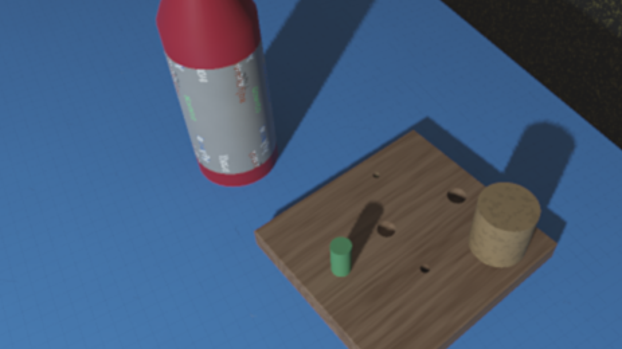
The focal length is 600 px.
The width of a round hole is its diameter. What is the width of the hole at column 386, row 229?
1.3 cm.
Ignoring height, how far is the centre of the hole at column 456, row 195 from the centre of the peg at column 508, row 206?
4.5 cm.
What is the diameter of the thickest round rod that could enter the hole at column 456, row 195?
1.4 cm.
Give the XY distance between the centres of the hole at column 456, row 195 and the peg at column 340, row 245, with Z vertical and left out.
9.8 cm.
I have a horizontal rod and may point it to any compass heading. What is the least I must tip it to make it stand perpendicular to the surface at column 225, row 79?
0°.
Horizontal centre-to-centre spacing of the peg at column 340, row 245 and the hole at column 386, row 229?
4.1 cm.
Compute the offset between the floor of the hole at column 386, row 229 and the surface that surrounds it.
0.5 cm.
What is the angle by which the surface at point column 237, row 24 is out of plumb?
25°.
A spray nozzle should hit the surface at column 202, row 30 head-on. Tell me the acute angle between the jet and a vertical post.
65°.
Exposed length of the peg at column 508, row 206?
3.9 cm.
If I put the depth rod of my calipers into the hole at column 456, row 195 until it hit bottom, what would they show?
1.0 cm.
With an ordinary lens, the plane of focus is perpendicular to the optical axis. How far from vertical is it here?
50°.
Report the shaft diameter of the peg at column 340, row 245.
1.3 cm.
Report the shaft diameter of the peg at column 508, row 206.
3.7 cm.
